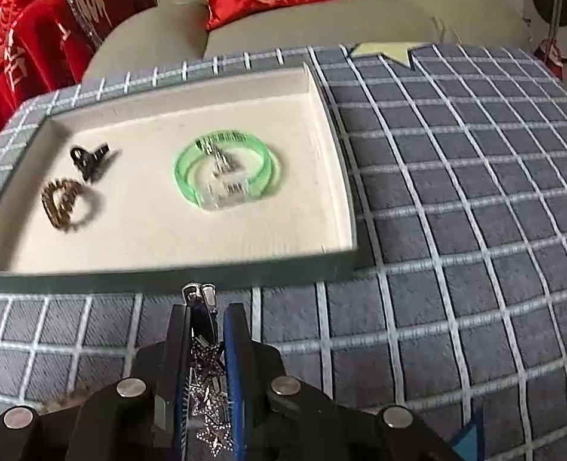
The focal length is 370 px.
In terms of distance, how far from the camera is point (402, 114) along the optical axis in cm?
31.5

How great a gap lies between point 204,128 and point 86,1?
0.921 m

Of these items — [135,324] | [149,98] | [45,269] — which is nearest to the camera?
[135,324]

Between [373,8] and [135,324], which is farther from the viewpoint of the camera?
[373,8]

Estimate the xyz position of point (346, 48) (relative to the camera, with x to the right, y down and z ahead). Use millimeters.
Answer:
(84, -212, 398)

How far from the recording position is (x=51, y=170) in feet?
1.028

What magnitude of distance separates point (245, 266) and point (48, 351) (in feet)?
0.485

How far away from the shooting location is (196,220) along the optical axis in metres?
0.256

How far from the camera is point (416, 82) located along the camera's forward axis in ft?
1.136

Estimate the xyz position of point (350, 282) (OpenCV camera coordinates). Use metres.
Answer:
(0.041, 0.031, 0.221)

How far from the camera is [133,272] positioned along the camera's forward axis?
0.199m

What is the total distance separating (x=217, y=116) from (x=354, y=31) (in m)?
0.438

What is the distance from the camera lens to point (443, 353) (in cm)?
18.7

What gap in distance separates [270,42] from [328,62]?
30.4 centimetres

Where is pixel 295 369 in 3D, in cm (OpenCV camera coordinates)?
(0.9, 7.5, 19.0)

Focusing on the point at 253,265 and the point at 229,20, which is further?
the point at 229,20

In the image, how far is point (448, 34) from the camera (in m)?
0.595

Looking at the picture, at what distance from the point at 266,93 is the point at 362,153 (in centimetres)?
11.7

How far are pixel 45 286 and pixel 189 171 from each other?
14.0cm

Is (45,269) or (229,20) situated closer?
(45,269)

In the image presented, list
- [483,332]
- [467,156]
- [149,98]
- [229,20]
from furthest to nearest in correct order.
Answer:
[229,20] → [149,98] → [467,156] → [483,332]

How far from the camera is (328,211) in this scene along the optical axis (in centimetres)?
25.3

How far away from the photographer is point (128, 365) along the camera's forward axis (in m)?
0.195
